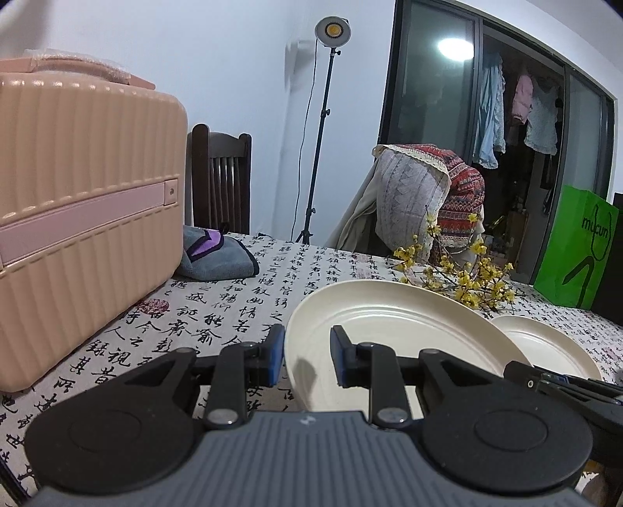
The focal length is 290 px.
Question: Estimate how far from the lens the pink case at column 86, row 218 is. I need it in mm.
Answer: 186 millimetres

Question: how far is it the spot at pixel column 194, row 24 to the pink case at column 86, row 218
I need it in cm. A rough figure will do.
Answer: 59 centimetres

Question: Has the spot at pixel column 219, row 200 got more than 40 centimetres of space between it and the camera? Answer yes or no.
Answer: yes

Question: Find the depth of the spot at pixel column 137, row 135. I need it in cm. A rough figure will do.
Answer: 22 centimetres

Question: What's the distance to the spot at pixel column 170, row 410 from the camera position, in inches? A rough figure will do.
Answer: 2 inches

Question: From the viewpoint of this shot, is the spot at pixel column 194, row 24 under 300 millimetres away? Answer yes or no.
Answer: no

